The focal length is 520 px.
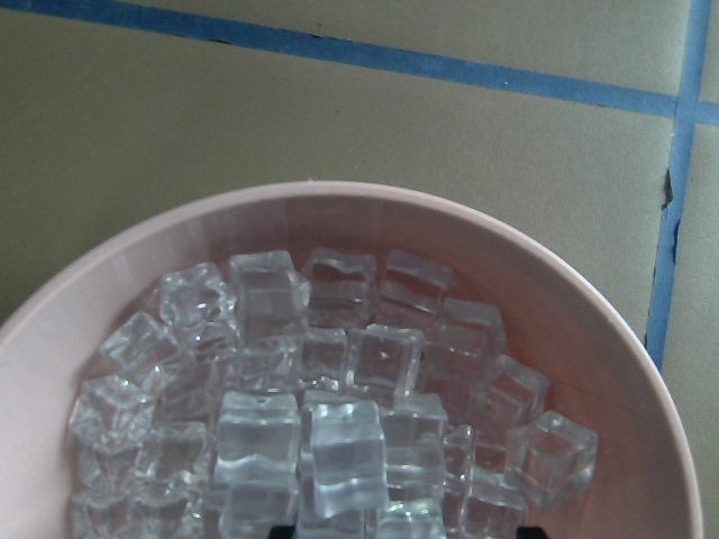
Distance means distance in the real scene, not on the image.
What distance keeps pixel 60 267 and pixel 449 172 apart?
170mm

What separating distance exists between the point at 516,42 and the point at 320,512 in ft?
0.680

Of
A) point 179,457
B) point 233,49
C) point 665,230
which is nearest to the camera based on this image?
point 179,457

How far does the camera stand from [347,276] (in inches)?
7.03

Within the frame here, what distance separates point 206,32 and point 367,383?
15.9 centimetres

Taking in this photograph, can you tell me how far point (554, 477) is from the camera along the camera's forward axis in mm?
178

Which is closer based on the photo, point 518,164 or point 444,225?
point 444,225

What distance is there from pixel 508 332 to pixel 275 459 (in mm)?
89

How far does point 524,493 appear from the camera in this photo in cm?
18.1

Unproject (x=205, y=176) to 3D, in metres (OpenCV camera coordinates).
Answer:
(-0.066, -0.038, 0.219)

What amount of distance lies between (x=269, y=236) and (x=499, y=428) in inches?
4.08

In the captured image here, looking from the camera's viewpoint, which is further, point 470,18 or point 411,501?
point 470,18

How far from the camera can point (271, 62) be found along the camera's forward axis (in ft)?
0.724

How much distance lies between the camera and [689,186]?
0.796ft

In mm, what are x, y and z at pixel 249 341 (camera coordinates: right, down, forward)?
(-37, 24, 171)

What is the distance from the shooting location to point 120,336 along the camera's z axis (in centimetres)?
16.5

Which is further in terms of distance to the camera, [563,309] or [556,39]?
[556,39]

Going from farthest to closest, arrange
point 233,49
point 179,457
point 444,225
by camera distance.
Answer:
point 233,49
point 179,457
point 444,225

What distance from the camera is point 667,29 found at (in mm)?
239

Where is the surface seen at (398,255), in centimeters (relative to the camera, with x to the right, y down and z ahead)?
(1.3, -0.4, 17.5)

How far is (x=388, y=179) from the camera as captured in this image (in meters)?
0.227

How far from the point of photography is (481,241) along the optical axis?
140 millimetres

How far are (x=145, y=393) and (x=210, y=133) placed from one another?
110mm
